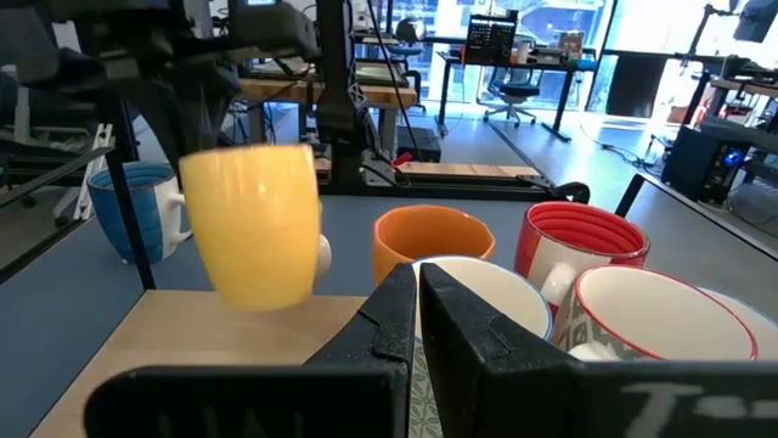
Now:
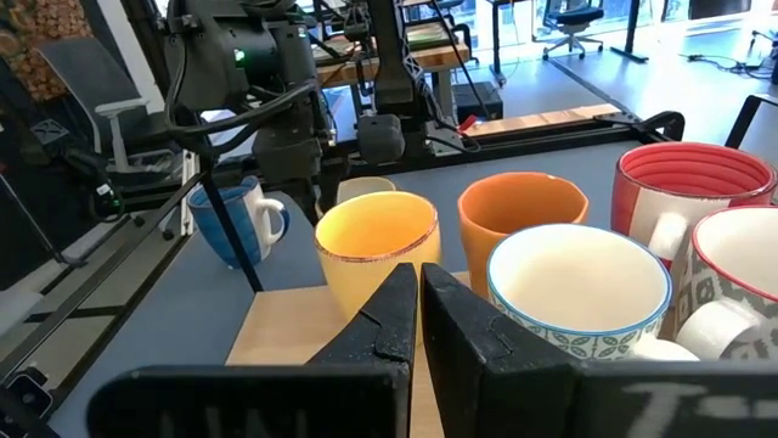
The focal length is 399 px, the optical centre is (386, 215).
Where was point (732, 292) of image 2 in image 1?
[600, 337]
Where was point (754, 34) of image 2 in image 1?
[652, 138]
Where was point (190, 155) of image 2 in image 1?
[105, 133]
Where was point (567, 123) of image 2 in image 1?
[492, 177]
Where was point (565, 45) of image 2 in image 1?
[504, 112]
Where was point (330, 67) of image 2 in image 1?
[280, 82]
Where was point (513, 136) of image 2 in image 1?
[443, 180]
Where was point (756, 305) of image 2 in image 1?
[617, 350]
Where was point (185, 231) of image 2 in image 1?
[79, 215]
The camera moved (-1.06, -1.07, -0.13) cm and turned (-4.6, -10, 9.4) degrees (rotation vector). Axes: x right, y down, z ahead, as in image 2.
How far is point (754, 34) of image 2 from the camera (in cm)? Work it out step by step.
Match in image 1: (652, 138)
Lens distortion: small
Corrected for the turn = (652, 138) rotated by (4.6, 10, -9.4) degrees = (753, 33)
Disparity in x = 753 − 754 = -1 px, too small to triangulate
Estimated depth ≈ 320.4 cm
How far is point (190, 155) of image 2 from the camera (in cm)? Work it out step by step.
Match in image 1: (105, 133)
Lens distortion: small
Corrected for the turn = (105, 133) rotated by (4.6, 10, -9.4) degrees = (184, 147)
Disparity in y = 147 − 155 = -8 px, too small to triangulate
Estimated depth ≈ 63.6 cm
